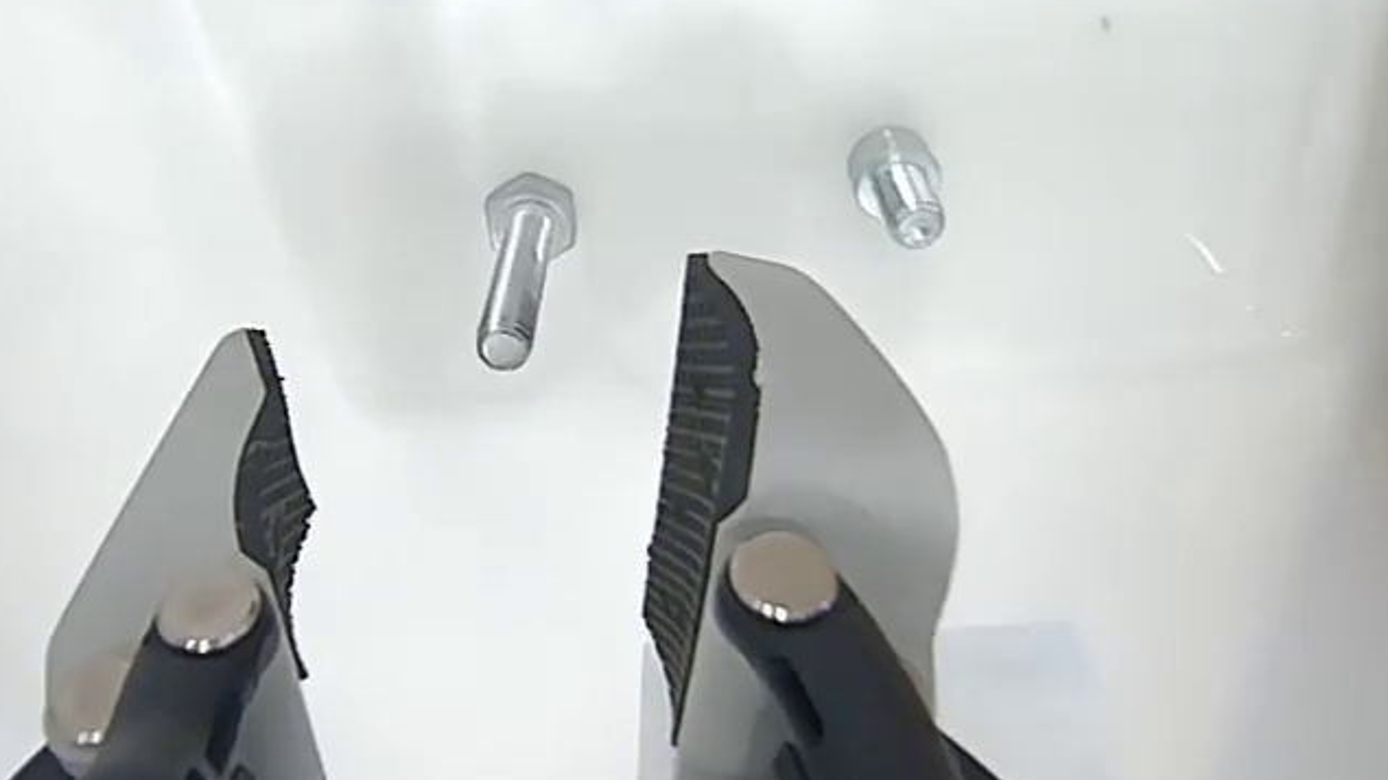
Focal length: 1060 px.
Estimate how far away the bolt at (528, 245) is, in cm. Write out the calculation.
True size: about 3.0 cm
Endpoints: (520, 365), (533, 175)
Apparent size = sqrt((533 - 520)^2 + (365 - 175)^2) = 190 px
Distance from the camera = focal length * true size / apparent size = 1060 * 3.0 / 190 = 16.7 cm
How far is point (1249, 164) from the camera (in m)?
0.155
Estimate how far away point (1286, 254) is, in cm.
16.2
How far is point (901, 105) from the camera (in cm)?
15.5
